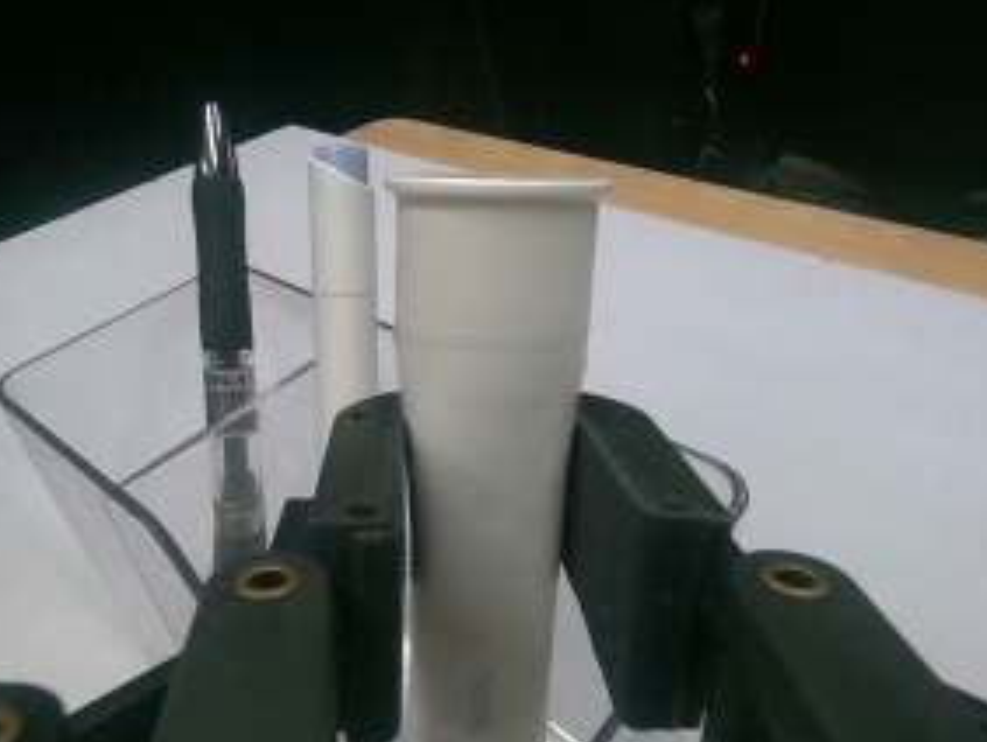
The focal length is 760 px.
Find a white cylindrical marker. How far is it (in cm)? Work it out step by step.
Position in the image: (341, 197)
Edge pixels: (316, 297), (372, 295)
Size in the image = sqrt((372 - 316)^2 + (297 - 295)^2) = 56 px
True size: about 1.1 cm
Distance = focal length * true size / size in the image = 760 * 1.1 / 56 = 14.9 cm
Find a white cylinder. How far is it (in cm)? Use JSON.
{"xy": [495, 232], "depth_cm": 7.8}
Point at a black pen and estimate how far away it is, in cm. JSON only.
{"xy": [218, 194], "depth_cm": 16.9}
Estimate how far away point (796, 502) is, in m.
0.24
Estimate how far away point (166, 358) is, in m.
0.17
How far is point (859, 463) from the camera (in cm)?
25.3
